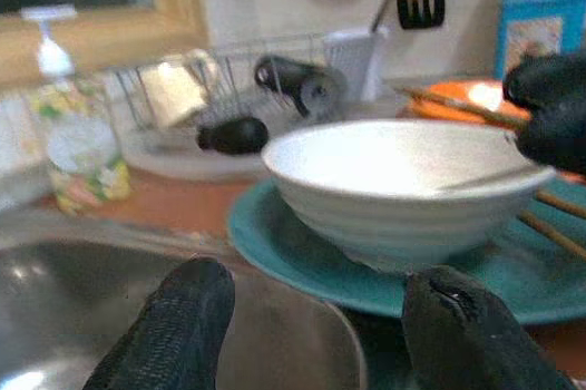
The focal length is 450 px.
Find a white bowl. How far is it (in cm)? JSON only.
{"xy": [375, 206], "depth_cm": 20.2}
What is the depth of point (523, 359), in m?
0.066
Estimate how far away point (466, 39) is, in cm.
72.2
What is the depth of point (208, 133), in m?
0.470
